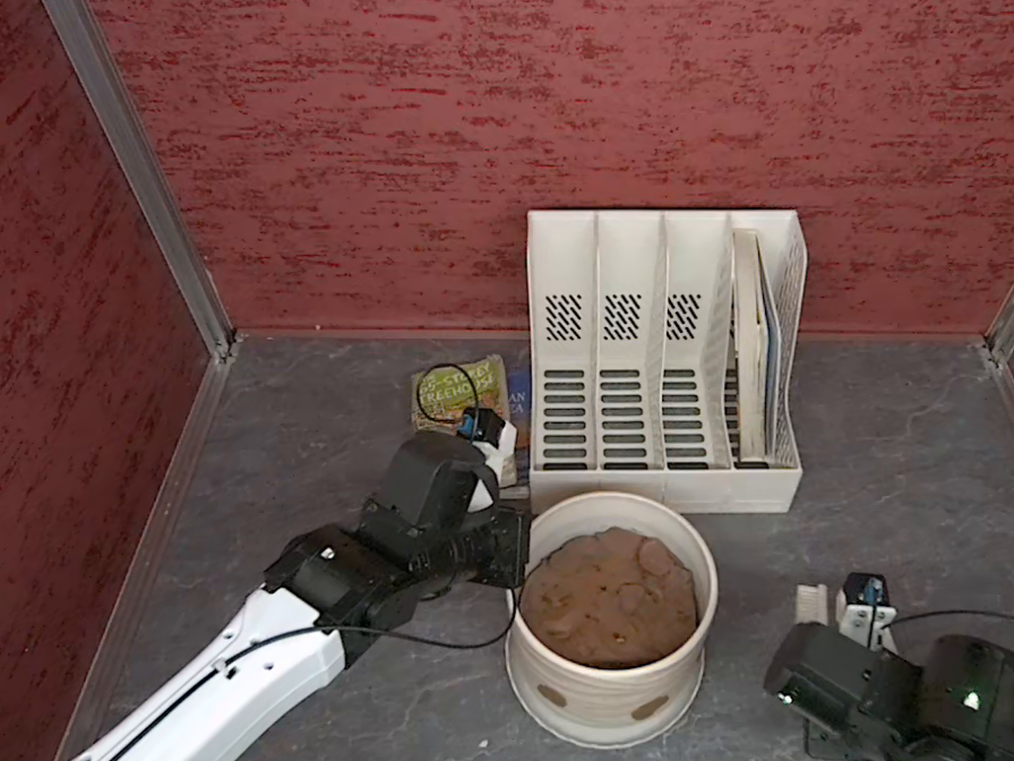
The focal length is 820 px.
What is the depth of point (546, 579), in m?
0.865
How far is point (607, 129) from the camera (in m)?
0.998
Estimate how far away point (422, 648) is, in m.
0.923
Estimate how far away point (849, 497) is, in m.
1.061
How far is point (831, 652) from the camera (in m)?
0.560
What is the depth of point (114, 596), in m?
1.012
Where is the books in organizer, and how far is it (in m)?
(757, 335), 0.918 m
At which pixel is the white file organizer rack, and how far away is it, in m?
(668, 349), 1.164 m
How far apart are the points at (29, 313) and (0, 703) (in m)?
0.389
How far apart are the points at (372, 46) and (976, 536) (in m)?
0.930
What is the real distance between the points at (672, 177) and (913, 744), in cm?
75.0
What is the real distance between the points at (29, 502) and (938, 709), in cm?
86.4
